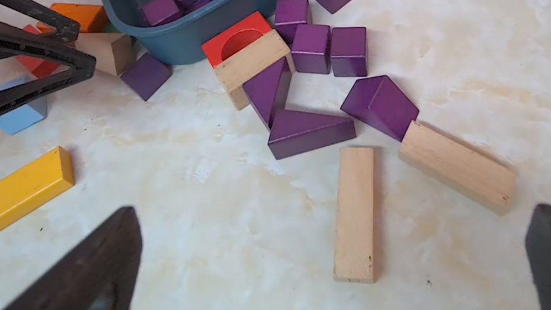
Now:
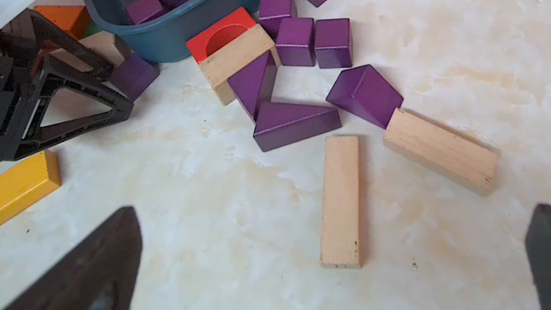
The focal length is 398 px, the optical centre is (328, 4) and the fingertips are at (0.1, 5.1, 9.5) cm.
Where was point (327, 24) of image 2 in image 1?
[343, 32]
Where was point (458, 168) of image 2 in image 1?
[475, 184]
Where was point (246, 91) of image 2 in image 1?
[261, 97]
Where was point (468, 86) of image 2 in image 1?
[486, 101]
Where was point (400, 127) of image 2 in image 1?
[415, 140]
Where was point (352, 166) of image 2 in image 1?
[367, 178]
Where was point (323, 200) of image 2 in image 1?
[337, 212]
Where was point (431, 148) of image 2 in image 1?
[447, 163]
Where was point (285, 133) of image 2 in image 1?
[299, 142]
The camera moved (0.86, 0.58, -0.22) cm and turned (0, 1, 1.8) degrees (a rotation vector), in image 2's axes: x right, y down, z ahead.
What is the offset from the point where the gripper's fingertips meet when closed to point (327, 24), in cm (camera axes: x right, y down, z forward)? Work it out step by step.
In image 1: (343, 32)
Lens distortion: small
Without the rotation = (343, 32) rotated by (0, -1, -1.8) degrees = (337, 32)
Disparity in x = 337 - 327 = 10 px
Pixels from centre = 337 - 328 = 9 px
Depth = (focal length * move right - pixels from centre * move ahead) / disparity = (398 * 0.86 - 9 * (-0.22)) / 10 = (342.28 - (-1.98)) / 10 = 344.26 / 10 = 34.4 cm
Right of the camera = (x - centre x) * depth / focal length = (327 - 328) * 34.4 / 398 = -0.1 cm
Down from the camera = (y - centre y) * depth / focal length = (24 - 4) * 34.4 / 398 = 1.7 cm
Offset = (right, down, depth) - fingertips = (-0.1, 1.7, 34.4) - (0.1, 5.1, 9.5) = (-0.2, -3.4, 24.9) cm
Would the fingertips close on that exact spot? no
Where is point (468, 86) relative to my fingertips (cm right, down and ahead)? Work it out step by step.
In image 1: (486, 101)
Lens distortion: small, but non-square pixels can throw off triangulation
Depth by eye ~ 31.8 cm
Right of the camera ~ 11.2 cm
Down from the camera ~ 6.2 cm
Offset = (right, down, depth) - fingertips = (11.2, 6.2, 31.8) - (0.1, 5.1, 9.5) = (11.1, 1.1, 22.3) cm
Would the fingertips close on that exact spot? no
